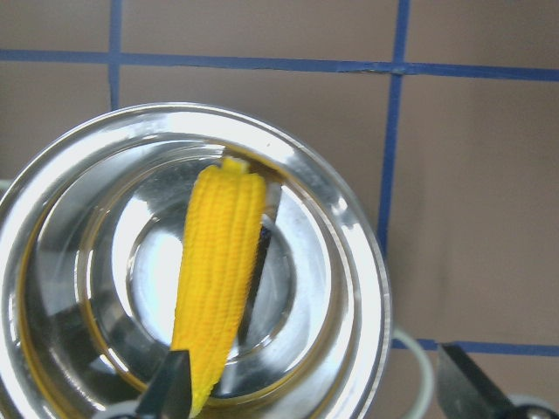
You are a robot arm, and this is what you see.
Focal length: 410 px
- What's the z-distance of the spot at pixel [65, 104] from the camera?
- Approximately 34.8 centimetres
- Next, the distance between the spot at pixel [463, 38] and the spot at pixel [448, 250].
- Approximately 17.7 centimetres
- How far is the spot at pixel [65, 104] to the spot at pixel [95, 58]?
- Approximately 4.8 centimetres
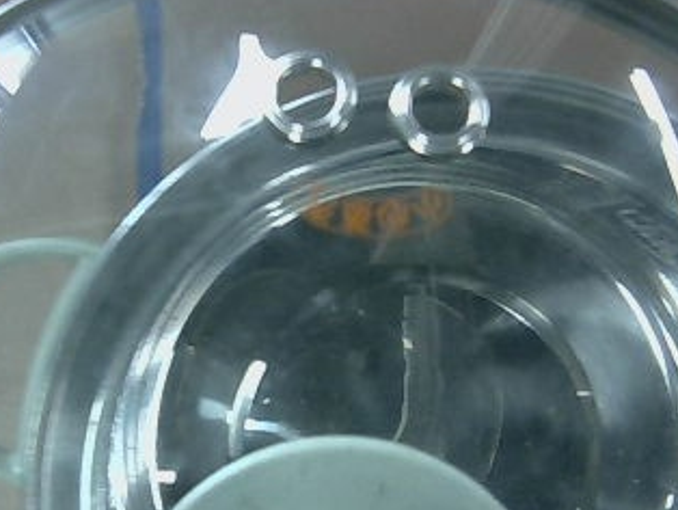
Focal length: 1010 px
- What's the z-distance of the spot at pixel [340, 310] from the camera?
- Approximately 20.1 centimetres
- Next, the distance between the spot at pixel [376, 130] and the spot at pixel [277, 98].
- Approximately 2.0 centimetres
- How far is the spot at pixel [212, 251] to the spot at pixel [448, 457]?
- Approximately 6.3 centimetres
